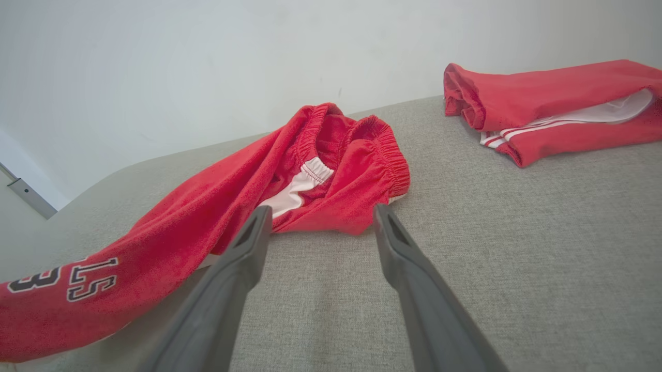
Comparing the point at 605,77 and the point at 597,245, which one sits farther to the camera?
the point at 605,77

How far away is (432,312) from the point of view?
0.065 m

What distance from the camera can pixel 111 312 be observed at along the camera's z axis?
0.161 metres

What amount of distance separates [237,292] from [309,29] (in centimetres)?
57.1

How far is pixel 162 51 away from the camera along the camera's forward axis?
566 mm

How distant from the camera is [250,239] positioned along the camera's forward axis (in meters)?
0.090

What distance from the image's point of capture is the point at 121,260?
0.164 m

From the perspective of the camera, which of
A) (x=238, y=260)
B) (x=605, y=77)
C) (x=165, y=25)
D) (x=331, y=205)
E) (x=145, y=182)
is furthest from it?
(x=165, y=25)

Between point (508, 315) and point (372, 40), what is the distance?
53.2 cm

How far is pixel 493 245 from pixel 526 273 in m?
0.024

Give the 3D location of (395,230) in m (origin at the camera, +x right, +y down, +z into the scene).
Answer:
(0.024, 0.009, 0.096)

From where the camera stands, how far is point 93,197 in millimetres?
435

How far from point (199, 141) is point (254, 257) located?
28.58 inches

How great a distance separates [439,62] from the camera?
0.502 metres

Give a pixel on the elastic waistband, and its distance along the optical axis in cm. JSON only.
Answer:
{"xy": [392, 157], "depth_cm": 19.5}

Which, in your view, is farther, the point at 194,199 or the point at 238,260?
the point at 194,199

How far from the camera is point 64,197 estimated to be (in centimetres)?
93.3

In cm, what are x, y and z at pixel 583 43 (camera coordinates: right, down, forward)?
(46.8, -30.3, 44.3)
